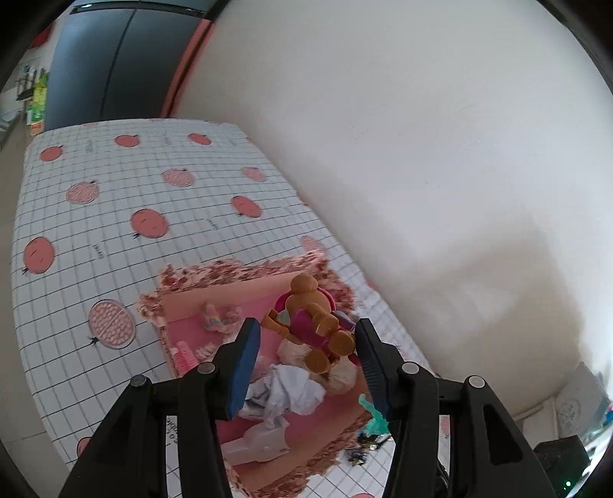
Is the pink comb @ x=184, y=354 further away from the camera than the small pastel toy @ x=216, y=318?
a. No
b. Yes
a
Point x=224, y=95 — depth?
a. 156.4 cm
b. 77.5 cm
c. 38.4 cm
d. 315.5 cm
b
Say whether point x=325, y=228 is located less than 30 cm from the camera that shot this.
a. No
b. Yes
a
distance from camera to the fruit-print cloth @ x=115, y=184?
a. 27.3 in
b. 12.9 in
b
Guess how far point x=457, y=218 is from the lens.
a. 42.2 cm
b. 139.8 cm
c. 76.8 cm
a
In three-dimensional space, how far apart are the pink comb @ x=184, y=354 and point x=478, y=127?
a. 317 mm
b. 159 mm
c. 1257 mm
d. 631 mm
d
